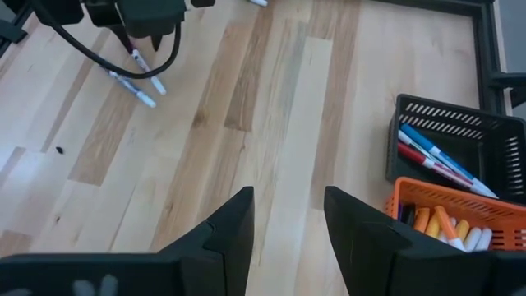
Input: Down or up in the picture: which way must the adjoining orange bin at (486, 212) go to end up at the black slotted bin at (481, 136)?
[A] up
[B] down
Output: [A] up
Input: Should the gripper translate right or left in the image frame to increase separation from the adjoining orange bin at (486, 212)?
[A] left
[B] right
Output: [A] left
Input: hey, quick one: which side does the black slotted bin at (481, 136) need to scoot toward to be centred horizontally in the picture?
[A] right
[B] left
Output: [B] left
